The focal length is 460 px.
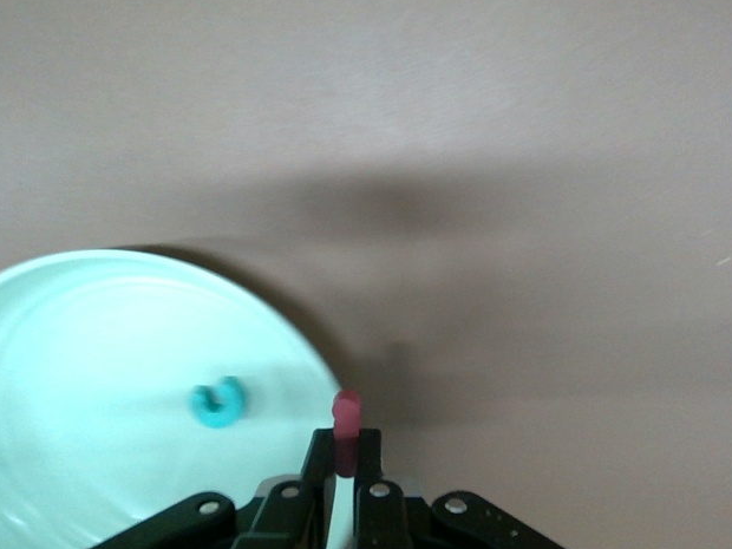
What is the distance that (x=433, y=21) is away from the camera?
177 mm

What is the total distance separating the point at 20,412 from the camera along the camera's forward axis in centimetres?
21.9

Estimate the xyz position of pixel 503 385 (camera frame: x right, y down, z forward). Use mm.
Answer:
(65, 52, 213)

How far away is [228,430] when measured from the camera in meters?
0.222

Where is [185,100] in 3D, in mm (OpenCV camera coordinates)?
(-74, -71, 189)

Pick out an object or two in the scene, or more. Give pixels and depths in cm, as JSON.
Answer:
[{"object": "small dark red foam bar", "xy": [345, 416], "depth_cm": 14.6}]

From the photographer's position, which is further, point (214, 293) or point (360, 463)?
point (214, 293)

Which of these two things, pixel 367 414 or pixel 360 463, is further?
pixel 367 414

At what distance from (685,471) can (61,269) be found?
0.990 feet

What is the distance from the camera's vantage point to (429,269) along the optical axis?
0.201m

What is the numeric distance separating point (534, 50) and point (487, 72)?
2.0 centimetres

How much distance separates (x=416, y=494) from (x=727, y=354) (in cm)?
15.5

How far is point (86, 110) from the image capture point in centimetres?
19.2

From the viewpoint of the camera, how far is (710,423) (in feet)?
0.697

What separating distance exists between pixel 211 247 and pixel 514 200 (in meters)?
0.132

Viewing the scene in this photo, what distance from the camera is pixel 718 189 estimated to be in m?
0.186

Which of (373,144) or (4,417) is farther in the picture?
(4,417)

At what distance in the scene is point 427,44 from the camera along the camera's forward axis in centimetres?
17.9
